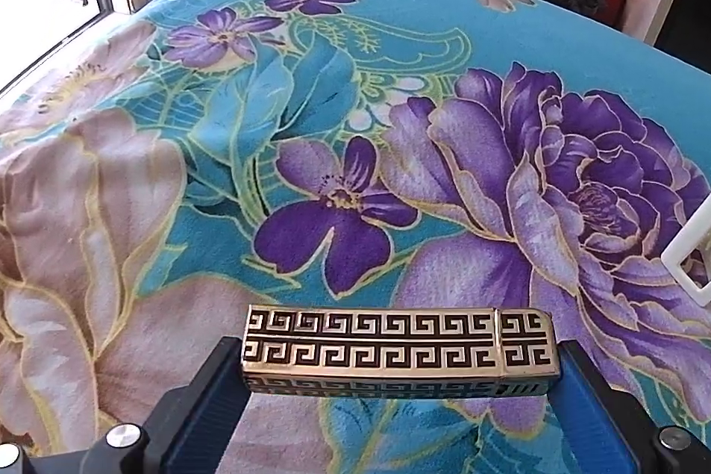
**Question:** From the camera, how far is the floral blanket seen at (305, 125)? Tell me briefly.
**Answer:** The camera sees the floral blanket seen at (305, 125) at a depth of 20.9cm.

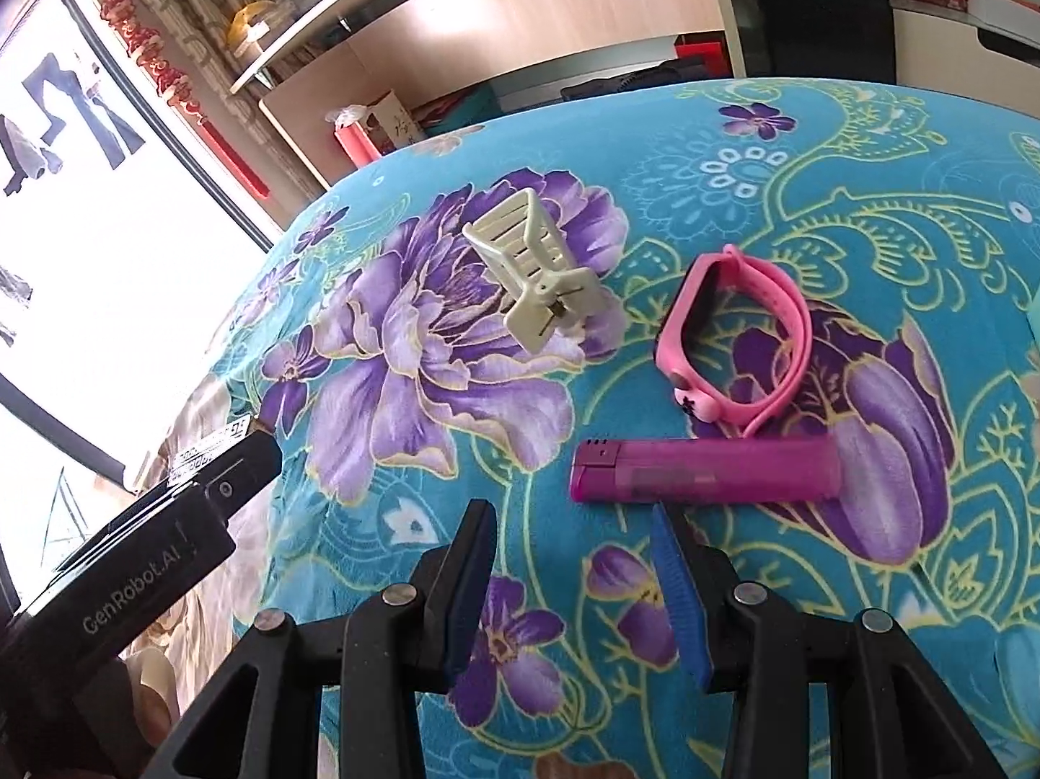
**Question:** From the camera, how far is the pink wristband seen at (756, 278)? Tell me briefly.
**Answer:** The camera sees the pink wristband seen at (756, 278) at a depth of 13.7cm.

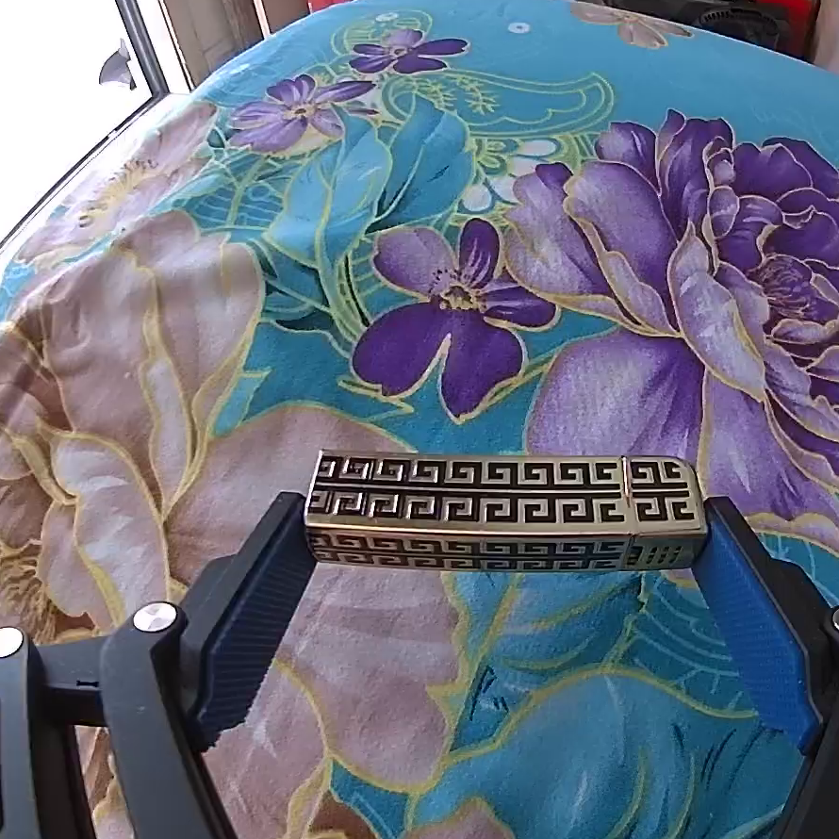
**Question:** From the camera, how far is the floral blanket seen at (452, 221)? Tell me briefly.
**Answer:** The camera sees the floral blanket seen at (452, 221) at a depth of 20.5cm.

